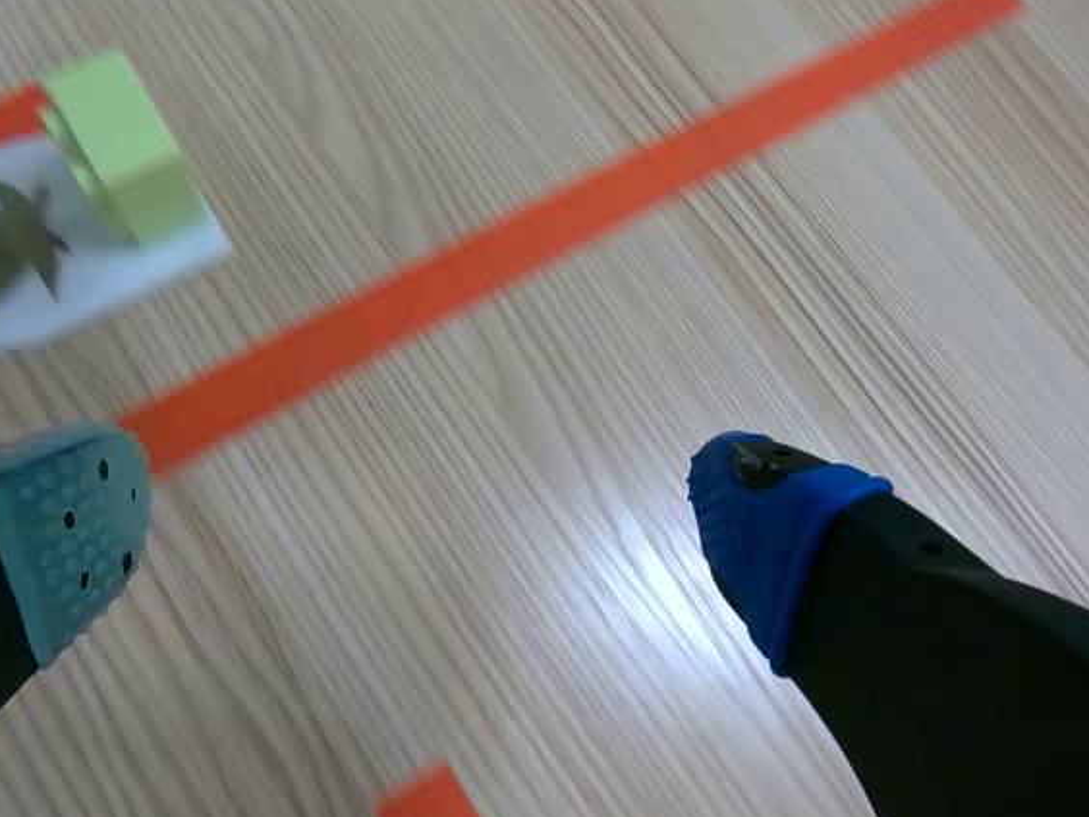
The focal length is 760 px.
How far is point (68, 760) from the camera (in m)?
0.172
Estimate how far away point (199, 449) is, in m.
0.195
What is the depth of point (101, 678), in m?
0.178
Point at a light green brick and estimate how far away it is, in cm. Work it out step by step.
Position in the image: (103, 122)
Edge pixels: (75, 175), (164, 123)
Apparent size = √((164 - 75)² + (175 - 123)²) = 103 px
True size ≈ 2.5 cm
Distance = focal length · true size / apparent size = 760 · 2.5 / 103 = 18.4 cm
